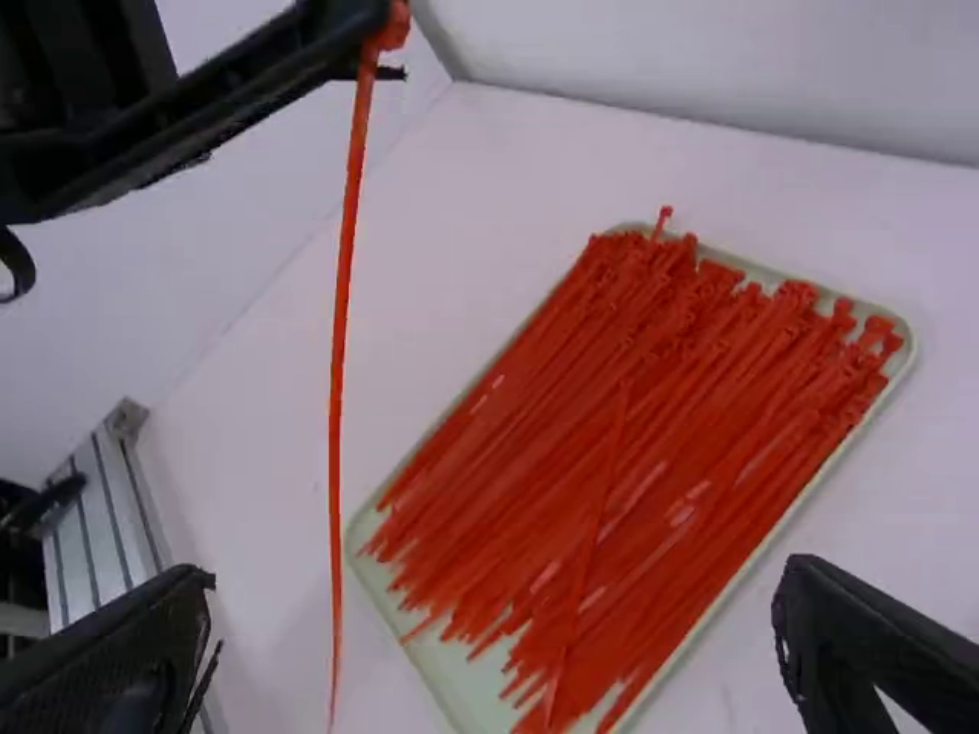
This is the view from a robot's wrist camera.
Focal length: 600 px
**How much more forward travel do the fingers need to be level with the pale green tray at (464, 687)? Answer in a sentence.**
Measured along the approach axis, the fingertips are short of the pale green tray by 0.19 metres.

**How far should the hand move laterally to line up with the pale green tray? Answer in a sentence.**
To line the gripper up with the pale green tray, it needs to move 0.02 metres left.

